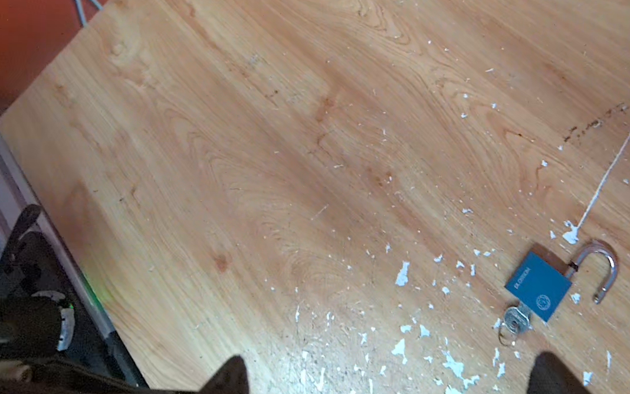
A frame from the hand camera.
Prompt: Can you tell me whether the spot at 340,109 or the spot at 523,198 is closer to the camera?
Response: Looks like the spot at 523,198.

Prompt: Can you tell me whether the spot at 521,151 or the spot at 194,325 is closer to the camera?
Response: Looks like the spot at 521,151.

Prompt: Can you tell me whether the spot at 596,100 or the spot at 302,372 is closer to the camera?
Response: Looks like the spot at 596,100.

